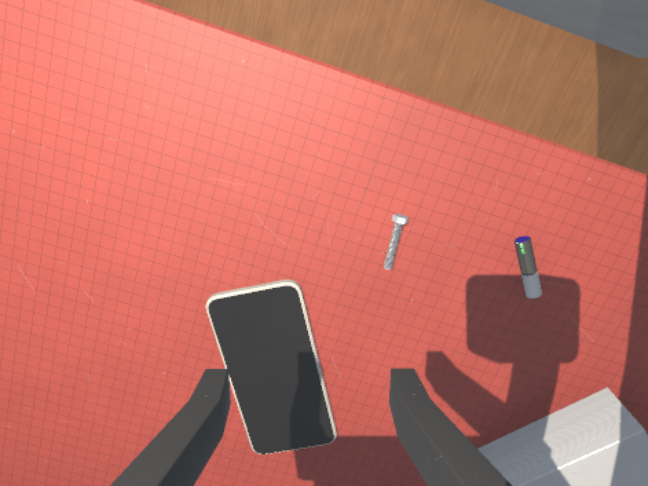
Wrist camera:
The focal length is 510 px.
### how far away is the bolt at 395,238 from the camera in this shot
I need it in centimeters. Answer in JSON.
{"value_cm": 35}

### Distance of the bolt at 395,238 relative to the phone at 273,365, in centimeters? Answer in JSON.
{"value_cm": 13}

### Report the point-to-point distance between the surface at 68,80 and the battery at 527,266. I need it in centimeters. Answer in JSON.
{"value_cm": 32}

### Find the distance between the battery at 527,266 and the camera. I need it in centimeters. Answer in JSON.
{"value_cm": 35}

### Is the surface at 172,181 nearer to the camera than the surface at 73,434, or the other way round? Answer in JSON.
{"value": "surface at 172,181"}

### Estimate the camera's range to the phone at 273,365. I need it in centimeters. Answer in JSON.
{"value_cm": 38}

